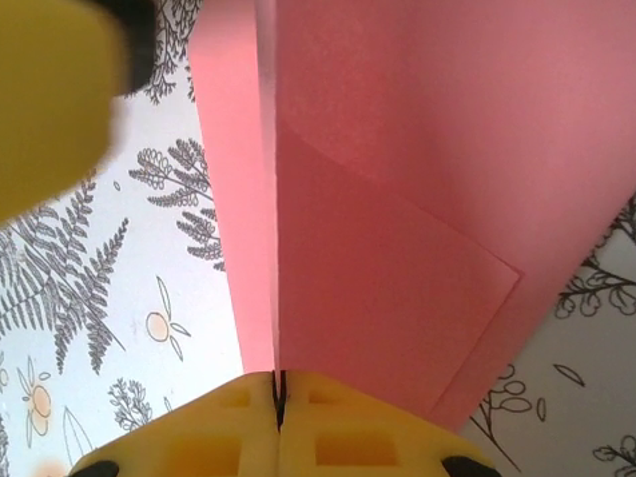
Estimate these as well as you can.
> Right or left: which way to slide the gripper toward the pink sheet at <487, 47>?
Right
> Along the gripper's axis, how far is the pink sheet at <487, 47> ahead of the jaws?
0.022 m
